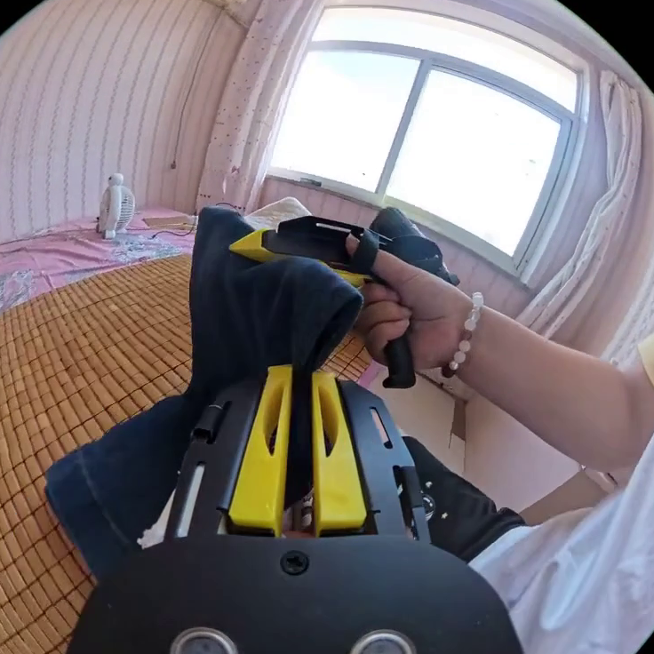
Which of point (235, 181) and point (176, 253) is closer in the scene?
point (176, 253)

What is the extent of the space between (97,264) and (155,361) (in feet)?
1.94

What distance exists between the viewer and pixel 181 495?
52 millimetres

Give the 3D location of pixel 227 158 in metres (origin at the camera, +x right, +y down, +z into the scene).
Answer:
(-0.685, -1.261, 1.535)

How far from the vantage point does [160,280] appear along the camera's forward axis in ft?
2.16

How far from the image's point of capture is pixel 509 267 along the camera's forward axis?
130.5 cm

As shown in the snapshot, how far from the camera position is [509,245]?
1320 mm

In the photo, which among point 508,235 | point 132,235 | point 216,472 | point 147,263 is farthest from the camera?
point 508,235

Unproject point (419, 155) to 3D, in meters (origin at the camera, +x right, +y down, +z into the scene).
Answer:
(0.597, -1.097, 1.347)

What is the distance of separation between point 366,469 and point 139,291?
0.74 meters

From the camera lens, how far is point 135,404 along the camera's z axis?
31.0 cm

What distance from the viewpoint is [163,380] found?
1.215 feet

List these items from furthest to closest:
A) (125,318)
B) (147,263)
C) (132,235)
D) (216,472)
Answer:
(132,235), (147,263), (125,318), (216,472)

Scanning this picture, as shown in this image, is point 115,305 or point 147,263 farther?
point 147,263

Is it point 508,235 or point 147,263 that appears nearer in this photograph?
point 147,263

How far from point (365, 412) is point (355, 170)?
182.0cm

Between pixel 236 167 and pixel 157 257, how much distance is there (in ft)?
3.71

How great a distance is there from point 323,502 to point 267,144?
6.175 ft

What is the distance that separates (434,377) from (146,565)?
1.84 meters

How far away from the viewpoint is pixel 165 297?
0.59 metres

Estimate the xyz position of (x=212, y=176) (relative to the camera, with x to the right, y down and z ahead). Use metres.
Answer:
(-0.837, -1.196, 1.639)

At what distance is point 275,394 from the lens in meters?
0.10

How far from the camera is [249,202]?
1579mm
